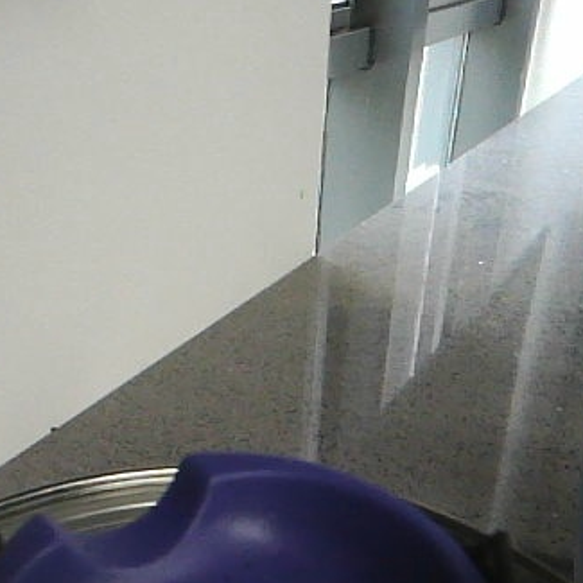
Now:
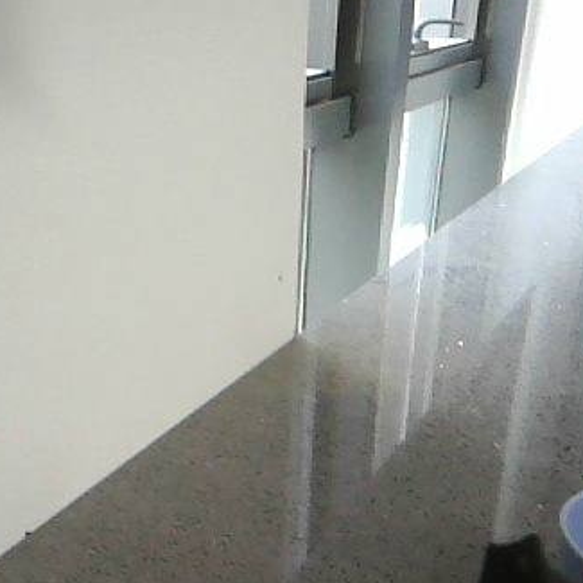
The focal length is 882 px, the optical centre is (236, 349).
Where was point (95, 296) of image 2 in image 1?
[119, 195]
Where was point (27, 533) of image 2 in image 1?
[53, 429]
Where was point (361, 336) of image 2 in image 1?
[380, 255]
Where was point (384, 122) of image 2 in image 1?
[403, 56]
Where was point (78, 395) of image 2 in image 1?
[101, 295]
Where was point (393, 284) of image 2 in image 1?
[411, 208]
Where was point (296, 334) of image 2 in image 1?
[314, 255]
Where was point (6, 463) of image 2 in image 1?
[32, 357]
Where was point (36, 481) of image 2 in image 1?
[61, 378]
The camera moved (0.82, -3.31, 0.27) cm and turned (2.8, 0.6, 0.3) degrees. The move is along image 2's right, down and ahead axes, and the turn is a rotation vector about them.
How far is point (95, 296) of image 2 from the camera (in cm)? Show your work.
Same point in image 1: (119, 195)
Lens distortion: small
Without the rotation = (119, 195) rotated by (-2.8, -0.6, -0.3) degrees = (110, 240)
Parallax in y = 240 - 296 = -56 px
Pixels from centre = 240 - 349 = -109 px
Depth = (focal length · move down - pixels from centre · move ahead) / parallax = (882 · (-3.31) - (-109) · 0.27) / (-56) = (-2919.42 - (-29.43)) / (-56) = -2889.99 / (-56) = 51.6 cm
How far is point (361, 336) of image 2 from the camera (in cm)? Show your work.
Same point in image 1: (380, 255)
Lens distortion: small
Without the rotation = (380, 255) rotated by (-2.8, -0.6, -0.3) degrees = (370, 298)
Parallax in y = 298 - 336 = -38 px
Pixels from centre = 298 - 349 = -51 px
Depth = (focal length · move down - pixels from centre · move ahead) / parallax = (882 · (-3.31) - (-51) · 0.27) / (-38) = (-2919.42 - (-13.77)) / (-38) = -2905.65 / (-38) = 76.5 cm
